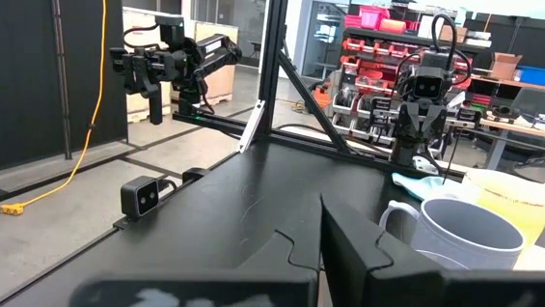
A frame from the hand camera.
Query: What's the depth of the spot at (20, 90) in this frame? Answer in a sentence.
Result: The distance between the lens and the spot at (20, 90) is 1.89 metres.
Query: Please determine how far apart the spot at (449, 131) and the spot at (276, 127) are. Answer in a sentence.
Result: Between the spot at (449, 131) and the spot at (276, 127), the distance is 0.45 metres.
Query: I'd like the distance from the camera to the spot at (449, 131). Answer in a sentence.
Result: The spot at (449, 131) lies at roughly 0.54 metres from the camera.
